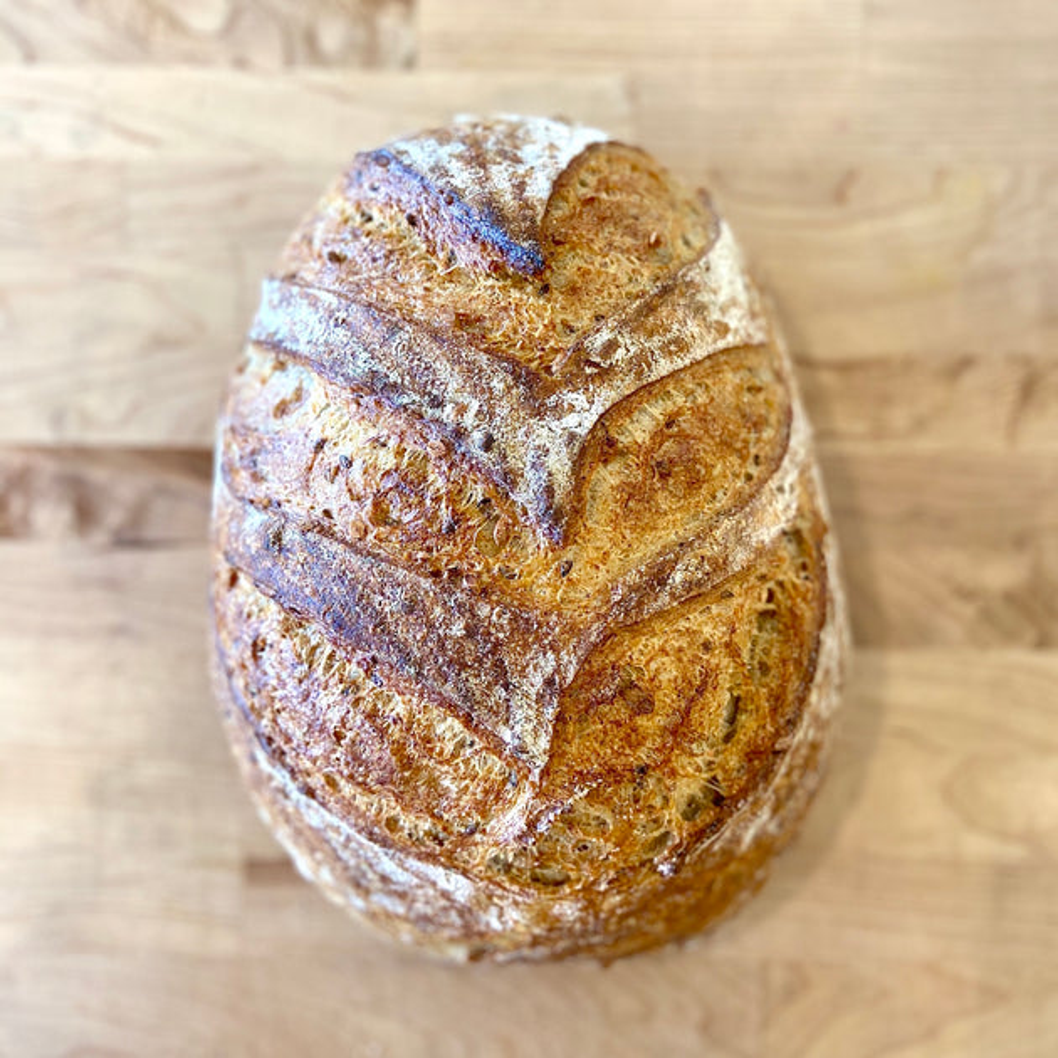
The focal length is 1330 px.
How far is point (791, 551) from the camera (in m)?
0.40
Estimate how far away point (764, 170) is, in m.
0.50
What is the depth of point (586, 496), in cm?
37.5
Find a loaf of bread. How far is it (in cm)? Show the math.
Position in the image: (521, 548)
Edge pixels: (487, 125), (555, 951)
Apparent size = sqrt((555 - 487)**2 + (951 - 125)**2) = 829 px
Real size ~ 24.0 cm
Distance = focal length * real size / apparent size = 1330 * 24.0 / 829 = 38.5 cm
